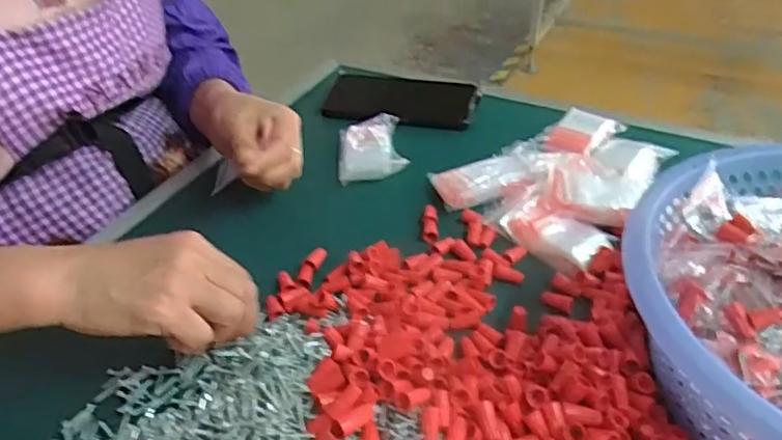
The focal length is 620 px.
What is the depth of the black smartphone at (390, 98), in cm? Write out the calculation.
Edges: (328, 94), (475, 107)
Physical span parallel to the image plane ≈ 16.8 cm
Apparent span = √((475 - 328)² + (107 - 94)²) = 148 px
Distance = focal length × physical span / apparent span = 620 × 16.8 / 148 = 70.4 cm
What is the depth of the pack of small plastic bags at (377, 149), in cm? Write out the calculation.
Edges: (338, 162), (410, 162)
Physical span parallel to the image plane ≈ 7.3 cm
Apparent span = 410 - 338 = 72 px
Distance = focal length × physical span / apparent span = 620 × 7.3 / 72 = 62.9 cm
